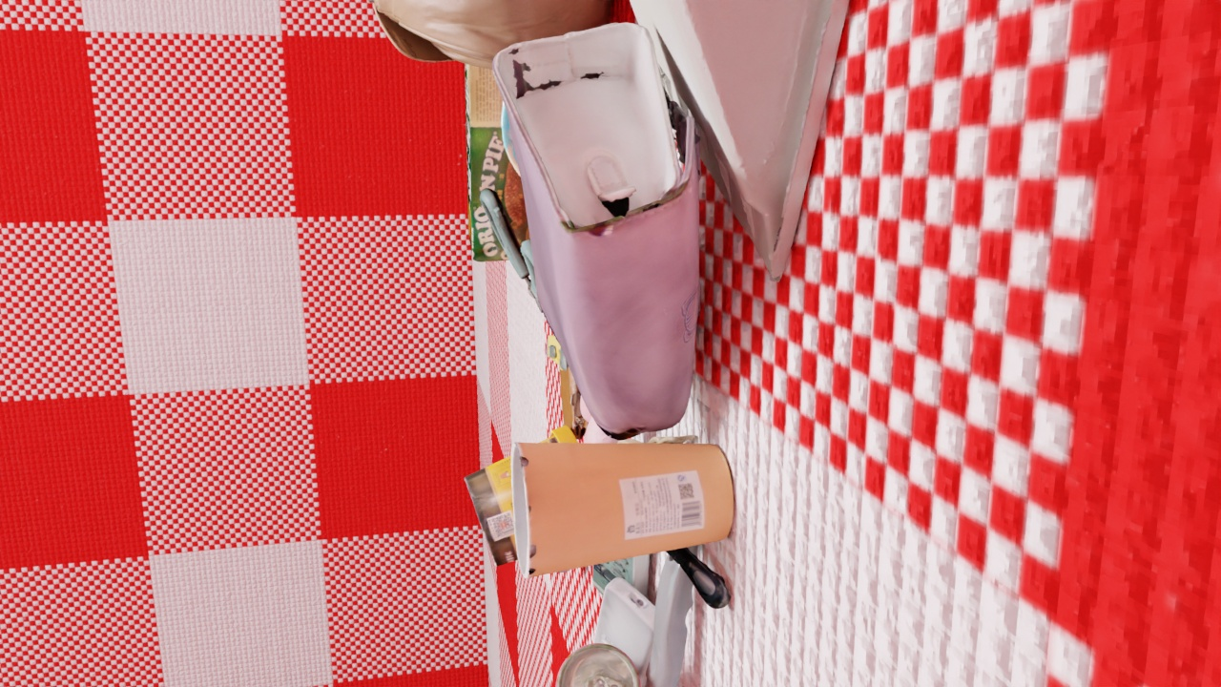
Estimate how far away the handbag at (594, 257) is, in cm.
49.3
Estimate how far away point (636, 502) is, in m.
0.479
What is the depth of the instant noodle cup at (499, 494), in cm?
86.6
